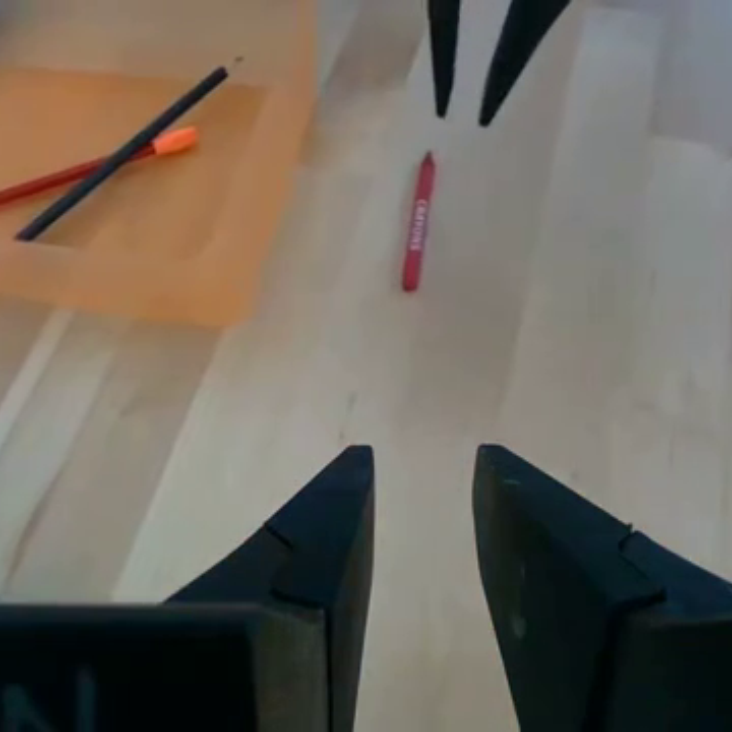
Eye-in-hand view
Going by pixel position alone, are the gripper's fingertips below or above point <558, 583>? In the 2D image, the gripper's fingertips are above point <558, 583>.
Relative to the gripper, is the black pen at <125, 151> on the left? yes
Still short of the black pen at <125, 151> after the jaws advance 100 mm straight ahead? yes
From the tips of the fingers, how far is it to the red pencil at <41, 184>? Around 0.353 m to the red pencil at <41, 184>.
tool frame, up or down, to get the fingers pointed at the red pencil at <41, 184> The gripper should go up.
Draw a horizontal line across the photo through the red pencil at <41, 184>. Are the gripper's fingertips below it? Yes.
